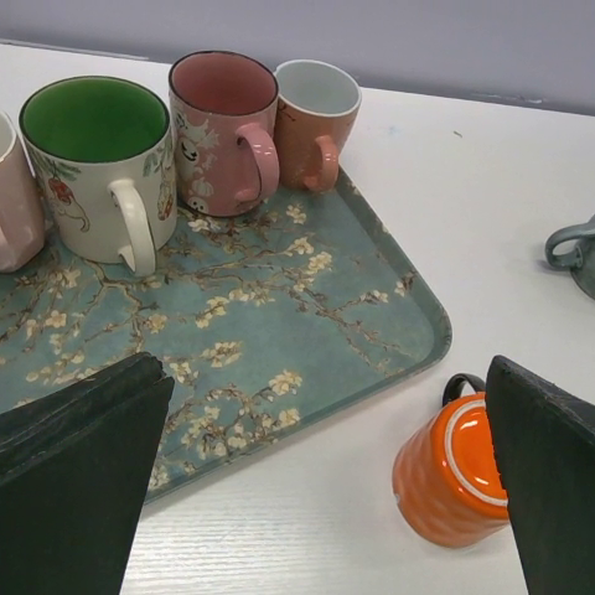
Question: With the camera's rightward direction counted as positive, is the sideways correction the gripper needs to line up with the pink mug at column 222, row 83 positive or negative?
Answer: Negative

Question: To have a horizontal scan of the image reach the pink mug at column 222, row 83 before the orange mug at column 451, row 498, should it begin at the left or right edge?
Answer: Left

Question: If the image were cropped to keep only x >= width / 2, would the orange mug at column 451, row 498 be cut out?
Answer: No

